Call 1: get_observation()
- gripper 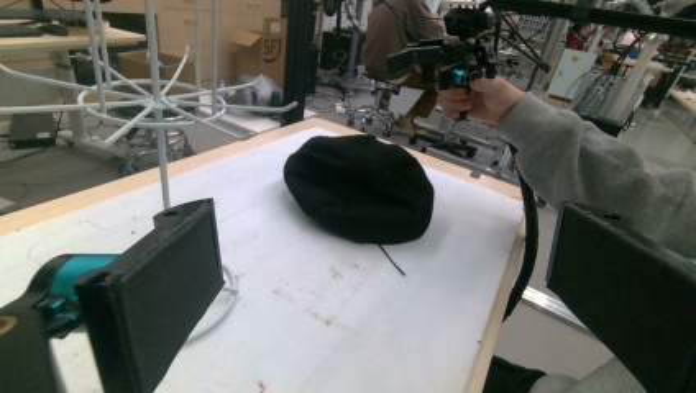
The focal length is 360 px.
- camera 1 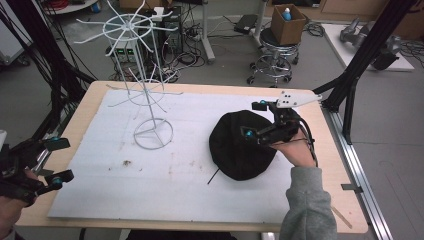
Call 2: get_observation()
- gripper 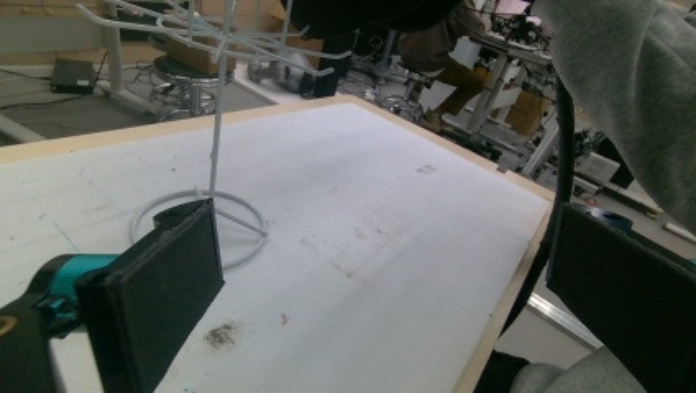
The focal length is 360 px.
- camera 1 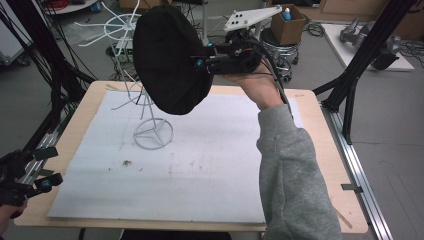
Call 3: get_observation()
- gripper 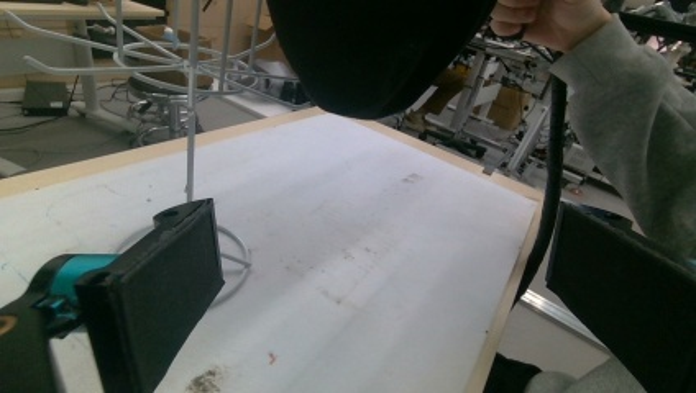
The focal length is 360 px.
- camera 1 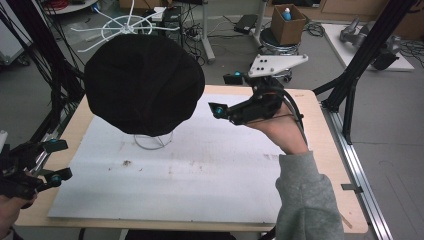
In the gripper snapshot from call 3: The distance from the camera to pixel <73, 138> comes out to 172.5 cm.
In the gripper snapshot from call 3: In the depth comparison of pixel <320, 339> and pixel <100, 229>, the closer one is pixel <320, 339>.
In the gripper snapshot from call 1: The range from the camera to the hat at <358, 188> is 51.8 cm.
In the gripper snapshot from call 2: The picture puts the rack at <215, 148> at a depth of 34.7 cm.
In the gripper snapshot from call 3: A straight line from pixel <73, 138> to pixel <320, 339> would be 196.6 cm long.
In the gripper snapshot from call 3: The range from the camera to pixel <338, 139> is 74.2 cm.
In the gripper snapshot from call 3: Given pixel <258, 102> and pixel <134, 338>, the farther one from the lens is pixel <258, 102>.
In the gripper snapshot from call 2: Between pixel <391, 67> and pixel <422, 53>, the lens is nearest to pixel <422, 53>.
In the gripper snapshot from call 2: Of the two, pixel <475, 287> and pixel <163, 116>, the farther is pixel <163, 116>.
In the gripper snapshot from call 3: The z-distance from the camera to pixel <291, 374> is 29.4 cm.
